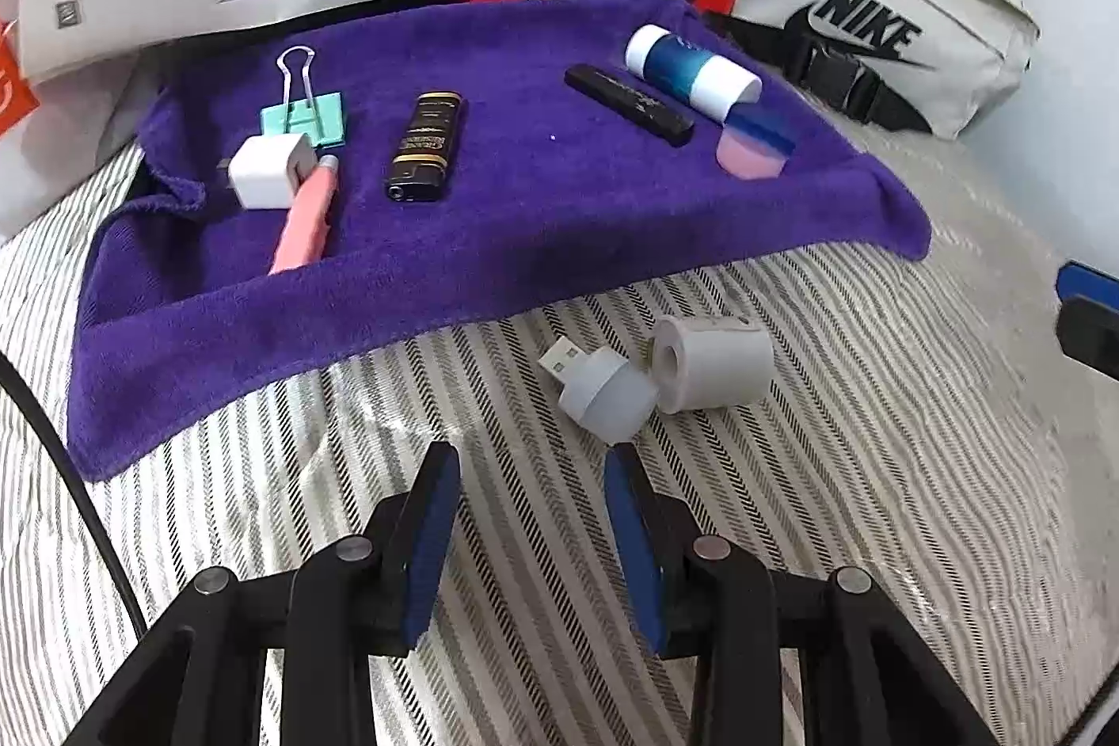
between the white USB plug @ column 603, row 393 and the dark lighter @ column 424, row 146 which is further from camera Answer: The dark lighter
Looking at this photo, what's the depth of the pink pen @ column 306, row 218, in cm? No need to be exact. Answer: About 16 cm
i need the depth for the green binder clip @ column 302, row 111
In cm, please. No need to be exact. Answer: About 20 cm
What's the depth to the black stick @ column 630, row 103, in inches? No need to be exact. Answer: About 9 in
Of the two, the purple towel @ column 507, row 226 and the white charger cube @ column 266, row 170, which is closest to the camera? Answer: The purple towel
